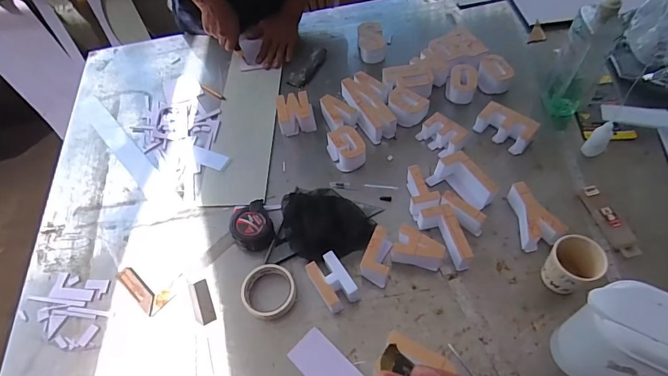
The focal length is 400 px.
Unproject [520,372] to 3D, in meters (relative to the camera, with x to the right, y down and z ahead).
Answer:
(0.282, 0.280, 0.610)

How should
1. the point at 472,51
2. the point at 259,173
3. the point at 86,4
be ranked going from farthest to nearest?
the point at 86,4
the point at 472,51
the point at 259,173

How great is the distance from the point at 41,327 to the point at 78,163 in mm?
373

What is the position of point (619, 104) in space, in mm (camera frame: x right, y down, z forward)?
(664, -195, 938)

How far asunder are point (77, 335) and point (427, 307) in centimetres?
60.2

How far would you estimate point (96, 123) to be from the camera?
0.987 m

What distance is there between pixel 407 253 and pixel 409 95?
1.284 feet

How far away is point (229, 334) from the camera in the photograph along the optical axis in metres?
0.675

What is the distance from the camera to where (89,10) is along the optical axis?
1704 mm

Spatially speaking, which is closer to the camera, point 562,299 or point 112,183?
point 562,299

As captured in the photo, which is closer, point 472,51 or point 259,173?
point 259,173

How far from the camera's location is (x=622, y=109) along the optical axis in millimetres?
924

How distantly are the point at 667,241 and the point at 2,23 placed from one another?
2419 millimetres

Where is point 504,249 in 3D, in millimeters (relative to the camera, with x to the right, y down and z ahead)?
(309, 111, 732)

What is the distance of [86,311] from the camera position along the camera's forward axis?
2.363 feet

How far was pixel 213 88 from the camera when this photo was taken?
103.0 cm

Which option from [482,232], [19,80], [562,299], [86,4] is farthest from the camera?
[19,80]

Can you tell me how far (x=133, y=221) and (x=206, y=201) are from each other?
0.489ft

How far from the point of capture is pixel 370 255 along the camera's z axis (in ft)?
2.272

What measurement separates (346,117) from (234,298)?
449 millimetres

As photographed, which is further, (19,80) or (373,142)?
(19,80)

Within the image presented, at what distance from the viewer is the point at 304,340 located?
656mm

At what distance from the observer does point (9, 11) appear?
1684 millimetres
